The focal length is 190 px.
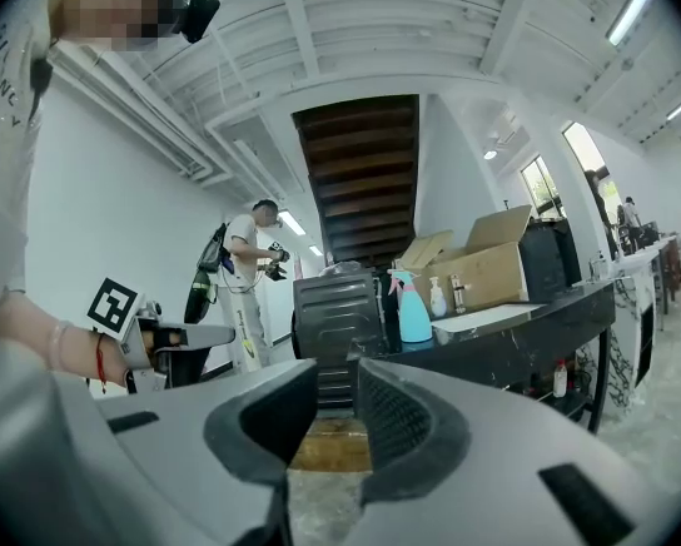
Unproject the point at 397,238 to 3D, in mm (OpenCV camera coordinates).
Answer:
(845, -510, 2711)

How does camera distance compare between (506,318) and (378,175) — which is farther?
(378,175)

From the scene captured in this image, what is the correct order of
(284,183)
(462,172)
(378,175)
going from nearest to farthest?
(462,172), (378,175), (284,183)

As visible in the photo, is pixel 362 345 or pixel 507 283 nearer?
pixel 362 345

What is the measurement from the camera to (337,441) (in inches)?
28.96

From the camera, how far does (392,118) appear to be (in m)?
1.543

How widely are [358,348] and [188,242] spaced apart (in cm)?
207.4

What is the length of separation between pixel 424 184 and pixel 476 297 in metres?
1.793

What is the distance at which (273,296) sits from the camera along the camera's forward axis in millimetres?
3368

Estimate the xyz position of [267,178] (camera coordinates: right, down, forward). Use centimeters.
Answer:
(-90.5, -116.9, 210.1)

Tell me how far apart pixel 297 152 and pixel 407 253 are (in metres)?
1.614

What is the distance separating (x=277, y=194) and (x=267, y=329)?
214.6cm

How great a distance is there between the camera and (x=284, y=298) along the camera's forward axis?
3795mm

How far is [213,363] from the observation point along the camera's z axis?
5.783 feet

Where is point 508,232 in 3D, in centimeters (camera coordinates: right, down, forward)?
(96.8, -23.0, 86.3)

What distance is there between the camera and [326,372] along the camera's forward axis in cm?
105.6

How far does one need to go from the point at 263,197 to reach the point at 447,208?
8.044ft

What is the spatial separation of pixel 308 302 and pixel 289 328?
2.915 meters

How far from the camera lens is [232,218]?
7.938 feet

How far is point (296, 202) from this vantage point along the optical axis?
3.096m

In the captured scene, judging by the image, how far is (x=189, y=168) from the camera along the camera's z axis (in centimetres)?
153.5

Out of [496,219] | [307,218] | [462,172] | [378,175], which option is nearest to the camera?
[496,219]

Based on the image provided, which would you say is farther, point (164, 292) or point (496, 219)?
point (164, 292)
